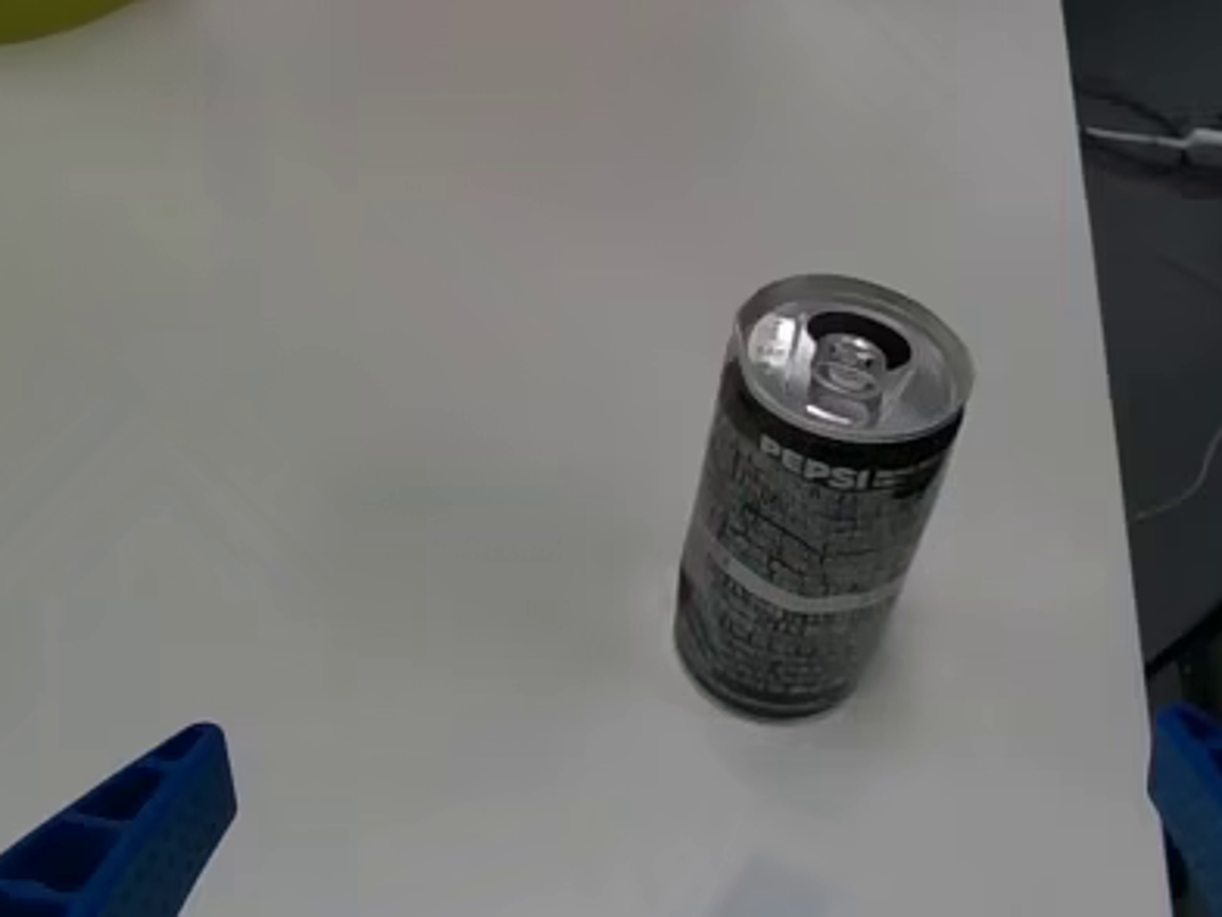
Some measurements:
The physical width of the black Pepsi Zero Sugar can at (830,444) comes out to 0.05 m.
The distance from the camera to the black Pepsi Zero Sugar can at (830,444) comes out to 0.24 m.
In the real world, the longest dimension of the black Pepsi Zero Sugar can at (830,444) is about 0.11 m.
